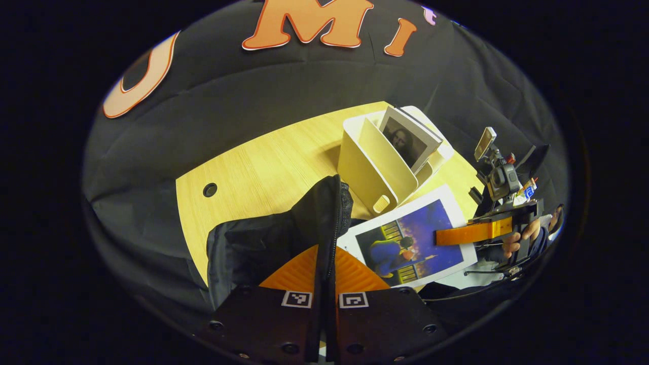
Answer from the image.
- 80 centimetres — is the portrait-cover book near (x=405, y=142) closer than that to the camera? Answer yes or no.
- Yes
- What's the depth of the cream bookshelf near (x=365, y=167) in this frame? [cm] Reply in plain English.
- From where the picture was taken, the cream bookshelf near (x=365, y=167) is about 35.9 centimetres away.
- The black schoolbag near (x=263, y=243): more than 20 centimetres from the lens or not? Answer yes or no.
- Yes
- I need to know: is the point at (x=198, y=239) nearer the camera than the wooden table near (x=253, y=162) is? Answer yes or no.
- Yes
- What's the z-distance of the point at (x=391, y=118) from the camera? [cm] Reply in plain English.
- The picture puts the point at (x=391, y=118) at a depth of 35.9 centimetres.
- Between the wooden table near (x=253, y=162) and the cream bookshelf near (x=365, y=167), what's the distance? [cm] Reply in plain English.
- The wooden table near (x=253, y=162) and the cream bookshelf near (x=365, y=167) sit about 36.7 centimetres from each other.
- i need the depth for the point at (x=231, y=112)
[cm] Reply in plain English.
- The camera is separated from the point at (x=231, y=112) by 38.9 centimetres.
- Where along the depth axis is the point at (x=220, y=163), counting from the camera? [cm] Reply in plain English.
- From where the picture was taken, the point at (x=220, y=163) is about 50.3 centimetres away.
